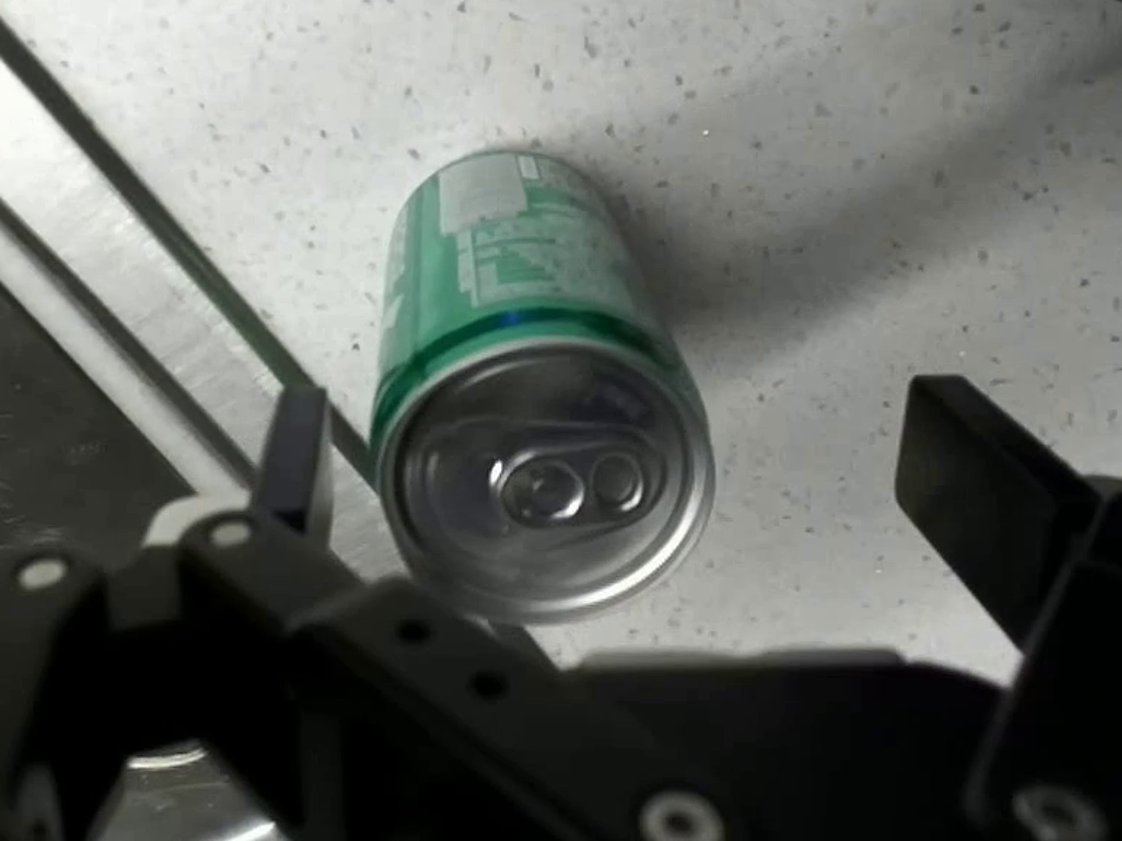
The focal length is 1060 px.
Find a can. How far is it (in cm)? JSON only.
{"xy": [539, 435], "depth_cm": 16.7}
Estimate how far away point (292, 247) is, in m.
0.27
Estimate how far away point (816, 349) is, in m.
0.27
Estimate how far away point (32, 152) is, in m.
0.26
